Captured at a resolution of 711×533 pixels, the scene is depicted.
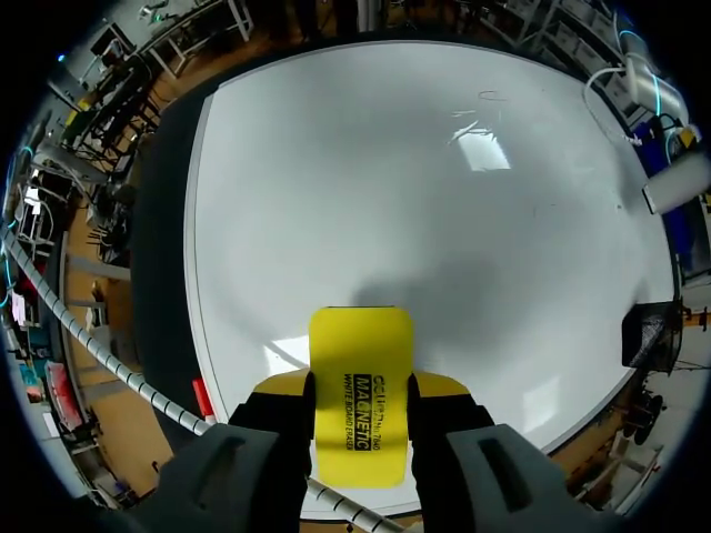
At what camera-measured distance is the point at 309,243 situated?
18.0 cm

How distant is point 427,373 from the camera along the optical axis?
0.317 feet

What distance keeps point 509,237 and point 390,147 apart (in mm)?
133

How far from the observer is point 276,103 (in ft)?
0.680

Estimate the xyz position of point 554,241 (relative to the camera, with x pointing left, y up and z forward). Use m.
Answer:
(-0.190, 0.030, 0.171)

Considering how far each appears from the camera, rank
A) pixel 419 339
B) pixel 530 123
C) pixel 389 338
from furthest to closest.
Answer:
pixel 530 123 > pixel 419 339 > pixel 389 338

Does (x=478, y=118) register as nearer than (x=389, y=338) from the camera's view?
No

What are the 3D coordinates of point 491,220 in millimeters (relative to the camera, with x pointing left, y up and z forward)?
(-112, 44, 176)

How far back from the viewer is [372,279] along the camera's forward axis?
0.174 m

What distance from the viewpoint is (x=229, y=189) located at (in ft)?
0.631

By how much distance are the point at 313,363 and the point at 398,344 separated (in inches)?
1.51

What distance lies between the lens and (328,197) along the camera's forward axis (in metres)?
0.185

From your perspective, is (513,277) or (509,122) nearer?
(513,277)

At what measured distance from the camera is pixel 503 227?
175mm

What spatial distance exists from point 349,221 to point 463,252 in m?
0.094

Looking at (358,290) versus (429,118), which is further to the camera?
(429,118)

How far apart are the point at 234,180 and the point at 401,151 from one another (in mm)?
161

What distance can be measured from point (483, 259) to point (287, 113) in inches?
9.61

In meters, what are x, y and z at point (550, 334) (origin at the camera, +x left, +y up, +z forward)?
(-0.175, -0.058, 0.159)

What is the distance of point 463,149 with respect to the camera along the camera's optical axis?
18.7 centimetres

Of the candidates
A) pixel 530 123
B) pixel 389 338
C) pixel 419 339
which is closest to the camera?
pixel 389 338

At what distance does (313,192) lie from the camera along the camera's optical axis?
0.186 meters

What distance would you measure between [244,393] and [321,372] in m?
0.123
